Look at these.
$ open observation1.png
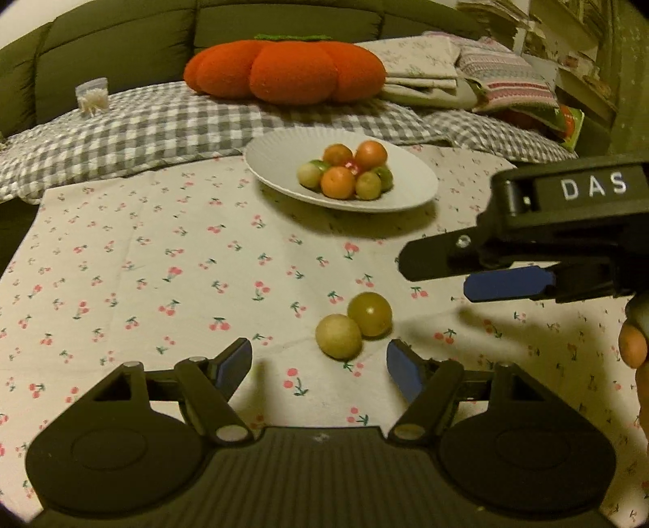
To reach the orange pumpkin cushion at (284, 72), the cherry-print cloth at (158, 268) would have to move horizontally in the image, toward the right.
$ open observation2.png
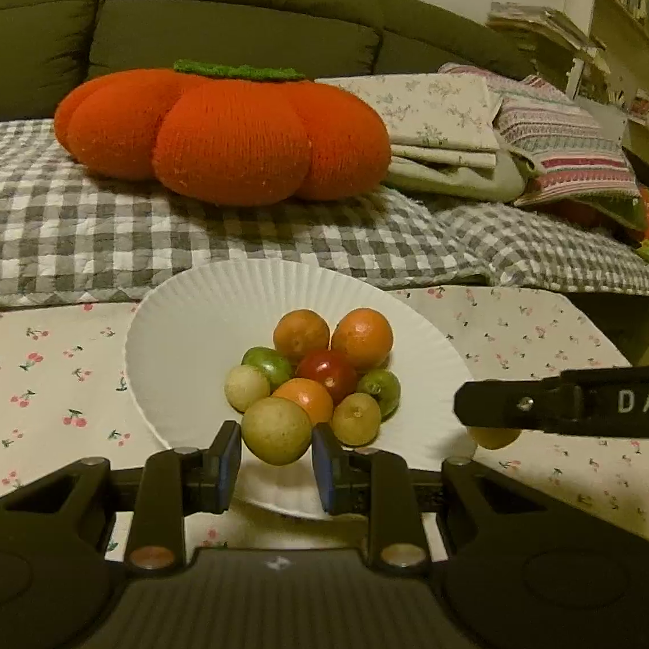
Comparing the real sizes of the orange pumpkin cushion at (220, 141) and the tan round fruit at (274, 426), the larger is the orange pumpkin cushion.
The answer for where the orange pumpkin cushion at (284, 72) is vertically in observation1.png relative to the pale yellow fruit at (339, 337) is up.
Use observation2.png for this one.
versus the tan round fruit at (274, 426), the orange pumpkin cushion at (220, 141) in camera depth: farther
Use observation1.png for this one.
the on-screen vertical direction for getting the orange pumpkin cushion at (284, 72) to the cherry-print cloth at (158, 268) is down
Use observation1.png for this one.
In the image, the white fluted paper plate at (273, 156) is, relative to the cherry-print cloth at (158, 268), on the right.
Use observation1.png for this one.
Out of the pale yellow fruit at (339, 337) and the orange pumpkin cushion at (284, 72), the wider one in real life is the orange pumpkin cushion.
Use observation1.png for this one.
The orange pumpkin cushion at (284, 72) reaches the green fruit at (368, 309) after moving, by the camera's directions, 78 millimetres to the right, 294 millimetres down and 163 millimetres back.
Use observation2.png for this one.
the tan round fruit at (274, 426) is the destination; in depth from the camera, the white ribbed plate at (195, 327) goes closer
